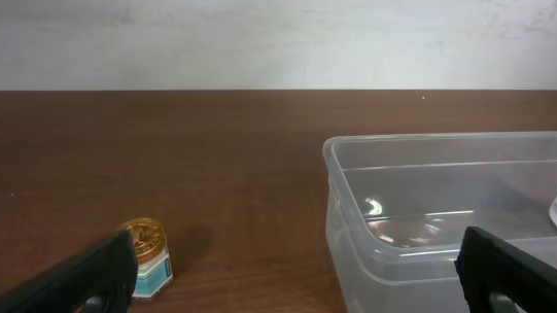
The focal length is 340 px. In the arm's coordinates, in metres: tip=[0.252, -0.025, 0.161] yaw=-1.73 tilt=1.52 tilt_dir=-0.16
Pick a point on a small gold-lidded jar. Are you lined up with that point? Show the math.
Small gold-lidded jar: at (145, 229)
Where the gripper would land, going straight down: below the image
Gap right in the image: about -0.106 m
Gap up in the image: about 0.114 m
Image right, in the arm's axes = (cos(yaw), sin(yaw)) = (cos(-1.73), sin(-1.73)) = (-0.159, -0.987)
Image up, in the arm's axes = (-sin(yaw), cos(yaw)) = (0.987, -0.159)
Move = gap right * image right + gap up * image up = -0.106 * (-0.159, -0.987) + 0.114 * (0.987, -0.159) = (0.129, 0.086) m
Goal = tip + move = (0.252, -0.025) + (0.129, 0.086) = (0.381, 0.061) m
Distance to move = sqrt(0.129^2 + 0.086^2) = 0.155 m
Lined up (within 0.02 m)? 0.155 >= 0.02, so no
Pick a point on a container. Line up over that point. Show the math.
Container: at (421, 185)
Where the gripper would land, going straight down: below the image
Gap right in the image: about 0.131 m
Gap up in the image: about 0.196 m
Image right, in the arm's axes = (cos(yaw), sin(yaw)) = (cos(-1.73), sin(-1.73)) = (-0.159, -0.987)
Image up, in the arm's axes = (-sin(yaw), cos(yaw)) = (0.987, -0.159)
Move = gap right * image right + gap up * image up = 0.131 * (-0.159, -0.987) + 0.196 * (0.987, -0.159) = (0.173, -0.160) m
Goal = tip + move = (0.252, -0.025) + (0.173, -0.160) = (0.425, -0.185) m
Distance to move = sqrt(0.173^2 + (-0.160)^2) = 0.236 m
Already lined up (within 0.02 m)? 0.236 >= 0.02, so no
